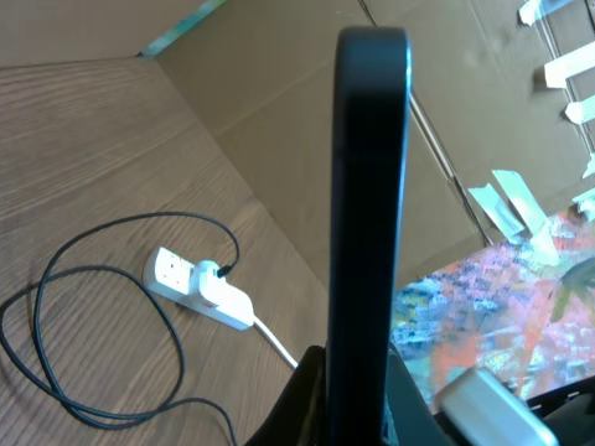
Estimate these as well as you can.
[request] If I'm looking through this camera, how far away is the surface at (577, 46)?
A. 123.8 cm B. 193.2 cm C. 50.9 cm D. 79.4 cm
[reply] D
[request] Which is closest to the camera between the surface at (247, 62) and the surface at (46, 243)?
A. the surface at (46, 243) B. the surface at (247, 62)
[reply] A
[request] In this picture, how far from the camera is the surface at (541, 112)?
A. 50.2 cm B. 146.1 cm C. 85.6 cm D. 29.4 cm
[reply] C
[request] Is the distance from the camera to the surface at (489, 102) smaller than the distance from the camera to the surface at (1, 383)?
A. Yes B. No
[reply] B
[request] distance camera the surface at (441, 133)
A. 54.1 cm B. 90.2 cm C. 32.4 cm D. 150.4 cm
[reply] B
